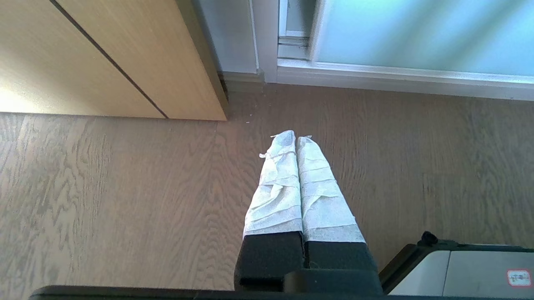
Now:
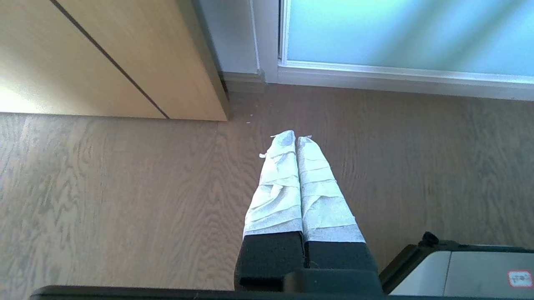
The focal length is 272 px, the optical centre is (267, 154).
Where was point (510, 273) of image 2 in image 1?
[509, 272]
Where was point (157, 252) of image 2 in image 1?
[156, 252]
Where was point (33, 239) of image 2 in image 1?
[31, 239]
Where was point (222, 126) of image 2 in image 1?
[222, 126]
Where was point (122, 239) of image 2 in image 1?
[121, 239]
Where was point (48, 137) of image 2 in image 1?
[47, 137]
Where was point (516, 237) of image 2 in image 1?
[515, 237]
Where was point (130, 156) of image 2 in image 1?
[129, 156]
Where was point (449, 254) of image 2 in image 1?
[449, 253]
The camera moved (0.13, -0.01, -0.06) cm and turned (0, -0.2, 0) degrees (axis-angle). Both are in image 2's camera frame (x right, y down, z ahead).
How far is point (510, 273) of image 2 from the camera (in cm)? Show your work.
Same point in image 1: (509, 272)
Lens distortion: small
Without the rotation = (509, 272) rotated by (0, 0.2, 0) degrees = (511, 272)
Shift in x = 511 − 510 = 1 px, too small to triangulate
Depth ≈ 39.0 cm
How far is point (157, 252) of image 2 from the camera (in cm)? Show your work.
Same point in image 1: (156, 252)
Lens distortion: small
Without the rotation = (156, 252) rotated by (0, 0.2, 0) degrees = (157, 252)
Shift in x = 157 − 157 = 0 px, too small to triangulate
Depth ≈ 64.4 cm
